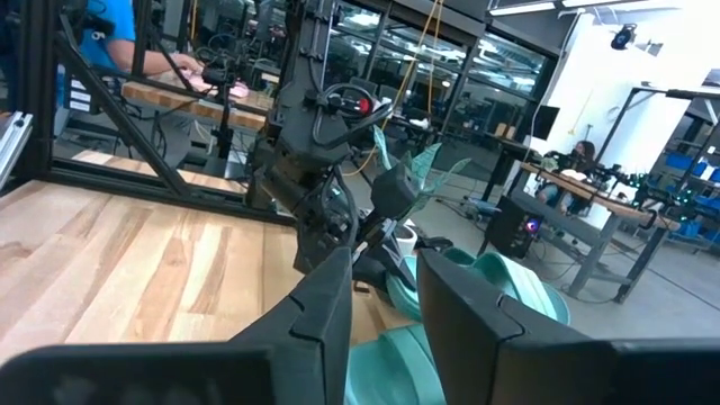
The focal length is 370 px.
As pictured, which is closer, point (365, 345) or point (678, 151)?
point (365, 345)

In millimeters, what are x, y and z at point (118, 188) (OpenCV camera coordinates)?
(-410, -18, 625)

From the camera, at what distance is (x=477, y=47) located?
4.982 m

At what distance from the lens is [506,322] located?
0.066 meters

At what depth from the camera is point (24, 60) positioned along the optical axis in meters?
0.520

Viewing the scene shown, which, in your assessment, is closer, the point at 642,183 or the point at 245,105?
the point at 245,105

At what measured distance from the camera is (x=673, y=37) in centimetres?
444.3

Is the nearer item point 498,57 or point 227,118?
point 227,118

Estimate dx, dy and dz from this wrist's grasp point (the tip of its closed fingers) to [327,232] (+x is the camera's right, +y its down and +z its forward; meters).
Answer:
(-0.040, 0.014, 0.252)

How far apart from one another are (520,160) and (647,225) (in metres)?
1.268

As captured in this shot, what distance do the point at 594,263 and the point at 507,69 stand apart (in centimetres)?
322.9

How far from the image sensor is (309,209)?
382 millimetres

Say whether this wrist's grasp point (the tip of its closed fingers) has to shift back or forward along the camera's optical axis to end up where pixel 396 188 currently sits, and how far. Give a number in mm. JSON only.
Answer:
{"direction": "forward", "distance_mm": 246}

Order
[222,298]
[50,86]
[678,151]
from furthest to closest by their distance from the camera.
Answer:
[678,151] → [50,86] → [222,298]

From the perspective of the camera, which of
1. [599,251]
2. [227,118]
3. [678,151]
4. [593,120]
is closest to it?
[227,118]

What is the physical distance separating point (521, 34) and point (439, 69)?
1.234 meters

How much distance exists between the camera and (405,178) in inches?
14.28

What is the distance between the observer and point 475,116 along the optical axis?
5236mm

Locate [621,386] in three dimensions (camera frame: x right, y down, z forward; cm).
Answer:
(2.8, 2.0, 3.9)

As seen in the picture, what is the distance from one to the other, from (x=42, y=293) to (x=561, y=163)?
12.926 ft

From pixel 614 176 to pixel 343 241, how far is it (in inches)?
147.42

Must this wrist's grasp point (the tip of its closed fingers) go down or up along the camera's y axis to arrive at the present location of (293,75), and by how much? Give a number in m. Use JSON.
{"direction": "up", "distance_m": 0.163}

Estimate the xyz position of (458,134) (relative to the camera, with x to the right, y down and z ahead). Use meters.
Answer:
(1.434, -0.923, 5.257)

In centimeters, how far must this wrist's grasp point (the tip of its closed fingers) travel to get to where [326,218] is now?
26.3

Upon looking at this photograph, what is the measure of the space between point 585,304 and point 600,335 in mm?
435

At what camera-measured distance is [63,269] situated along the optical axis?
0.425 metres

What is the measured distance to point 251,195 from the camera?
697 mm
